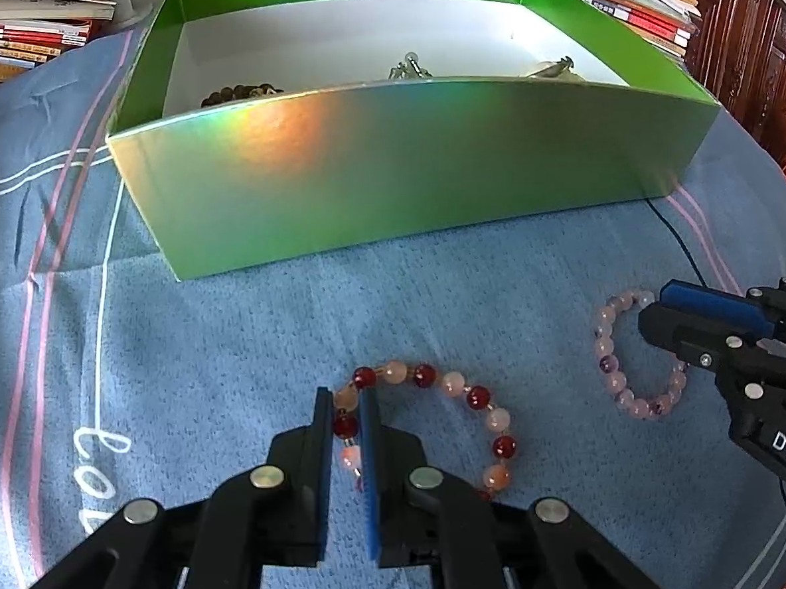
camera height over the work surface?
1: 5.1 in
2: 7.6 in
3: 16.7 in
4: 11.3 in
1: 5.1 in
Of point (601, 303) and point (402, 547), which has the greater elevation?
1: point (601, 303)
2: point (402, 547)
2: point (402, 547)
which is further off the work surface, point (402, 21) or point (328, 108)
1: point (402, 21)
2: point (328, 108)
2: point (328, 108)
